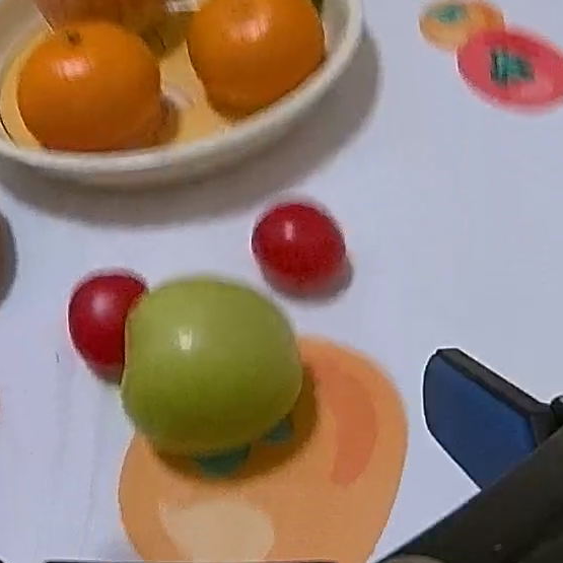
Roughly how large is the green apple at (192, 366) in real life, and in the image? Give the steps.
True size ≈ 5.2 cm
Endpoints: (125, 366), (301, 366)
Size in the image = 301 - 125 = 176 px
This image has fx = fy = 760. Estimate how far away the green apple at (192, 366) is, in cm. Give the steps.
Depth = focal length * true size / size in the image = 760 * 5.2 / 176 = 22.5 cm
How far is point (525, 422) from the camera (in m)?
0.094
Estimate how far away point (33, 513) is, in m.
0.226
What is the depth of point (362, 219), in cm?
29.1
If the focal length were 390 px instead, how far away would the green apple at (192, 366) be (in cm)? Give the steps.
Depth = focal length * true size / size in the image = 390 * 5.2 / 176 = 11.5 cm
